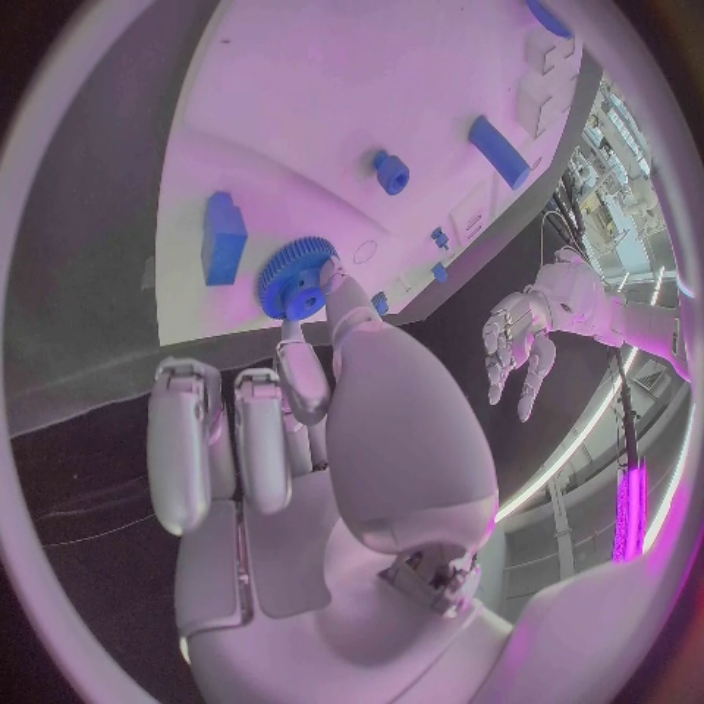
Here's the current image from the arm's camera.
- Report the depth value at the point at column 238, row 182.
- 62 mm.
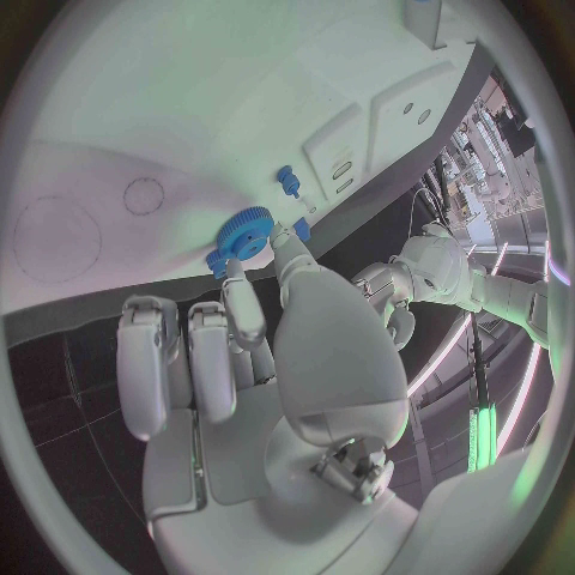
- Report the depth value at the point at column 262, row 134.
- 79 mm.
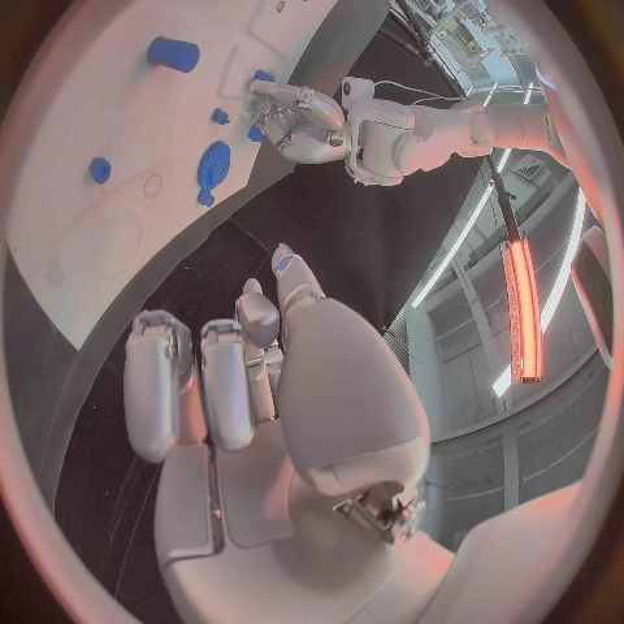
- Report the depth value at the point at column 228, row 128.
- 179 mm.
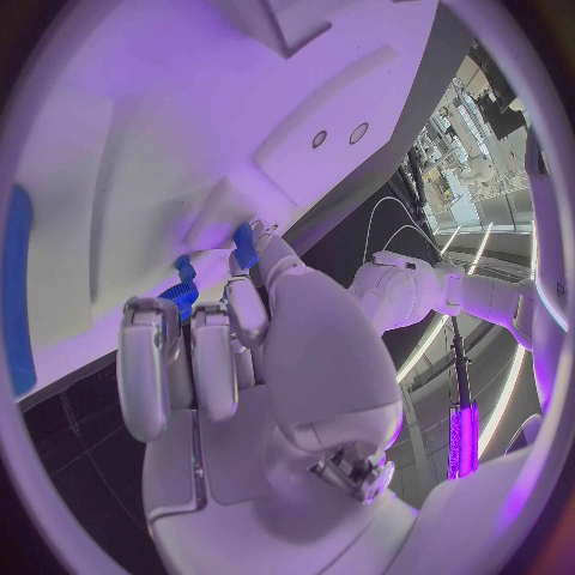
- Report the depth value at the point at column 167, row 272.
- 115 mm.
